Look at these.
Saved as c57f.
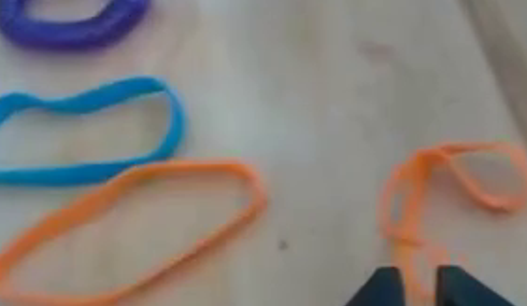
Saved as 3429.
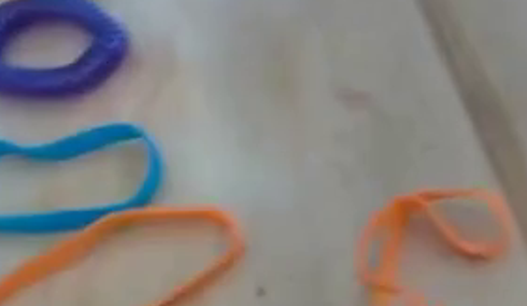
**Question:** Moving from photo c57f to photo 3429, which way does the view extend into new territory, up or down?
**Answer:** Up.

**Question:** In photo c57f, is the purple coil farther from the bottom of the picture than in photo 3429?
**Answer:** Yes.

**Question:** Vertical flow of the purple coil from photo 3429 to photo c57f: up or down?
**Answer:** Up.

